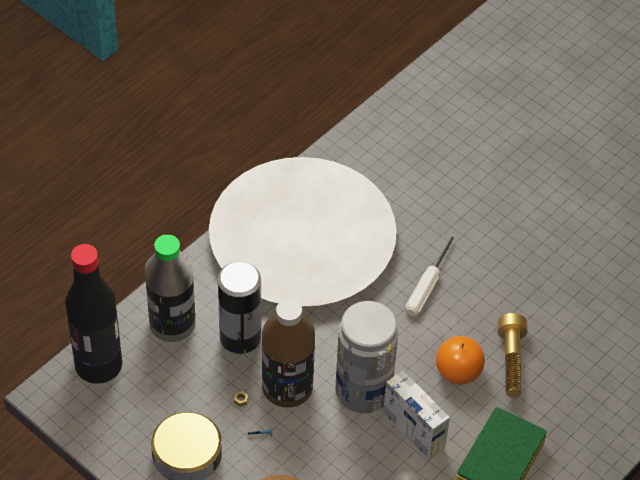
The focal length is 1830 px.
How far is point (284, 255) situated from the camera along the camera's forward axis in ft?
7.92

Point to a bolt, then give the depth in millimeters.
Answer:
[512, 336], 2315 millimeters

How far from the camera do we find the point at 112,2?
3351 millimetres

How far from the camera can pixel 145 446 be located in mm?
2238

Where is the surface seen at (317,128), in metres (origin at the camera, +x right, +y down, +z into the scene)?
(-0.005, -0.204, 3.356)

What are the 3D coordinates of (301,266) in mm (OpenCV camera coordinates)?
(-24, 35, 2403)

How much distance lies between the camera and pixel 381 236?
95.26 inches

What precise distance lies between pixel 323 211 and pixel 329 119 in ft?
3.05

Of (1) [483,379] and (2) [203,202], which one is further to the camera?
(2) [203,202]

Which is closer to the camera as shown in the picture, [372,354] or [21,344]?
[372,354]

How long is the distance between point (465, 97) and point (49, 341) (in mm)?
888

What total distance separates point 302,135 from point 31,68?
0.53 metres

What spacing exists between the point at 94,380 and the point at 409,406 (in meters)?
0.40

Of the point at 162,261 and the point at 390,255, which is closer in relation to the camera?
the point at 162,261

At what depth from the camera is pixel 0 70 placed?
3422 mm

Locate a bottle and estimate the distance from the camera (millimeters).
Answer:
(170, 291), 2243 millimeters

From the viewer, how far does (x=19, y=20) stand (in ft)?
11.48

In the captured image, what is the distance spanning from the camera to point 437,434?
7.206ft

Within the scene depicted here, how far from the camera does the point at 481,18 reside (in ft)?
8.82
